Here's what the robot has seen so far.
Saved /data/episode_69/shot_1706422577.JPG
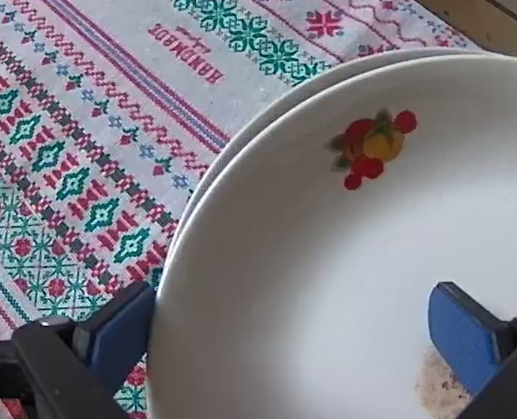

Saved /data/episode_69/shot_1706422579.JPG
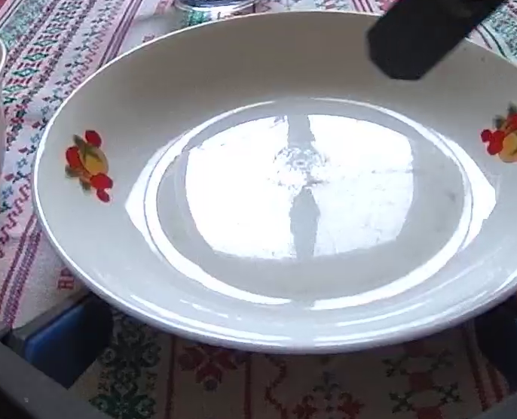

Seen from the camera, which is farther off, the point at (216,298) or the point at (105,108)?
the point at (105,108)
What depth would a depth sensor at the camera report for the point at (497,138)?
about 19.1 centimeters
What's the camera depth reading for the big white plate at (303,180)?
about 19.7 centimeters
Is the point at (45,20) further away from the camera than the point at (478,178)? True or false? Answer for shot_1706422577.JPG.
true
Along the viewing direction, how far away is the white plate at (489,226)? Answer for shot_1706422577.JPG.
about 15.7 centimeters
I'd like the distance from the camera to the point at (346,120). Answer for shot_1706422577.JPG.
about 15.4 centimeters
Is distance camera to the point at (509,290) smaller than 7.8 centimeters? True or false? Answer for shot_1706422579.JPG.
false
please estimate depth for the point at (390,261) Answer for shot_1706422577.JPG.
about 15.8 centimeters
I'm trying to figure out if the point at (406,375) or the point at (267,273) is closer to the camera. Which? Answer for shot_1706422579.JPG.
the point at (406,375)
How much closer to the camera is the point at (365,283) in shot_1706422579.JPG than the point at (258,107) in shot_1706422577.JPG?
5.0 centimeters
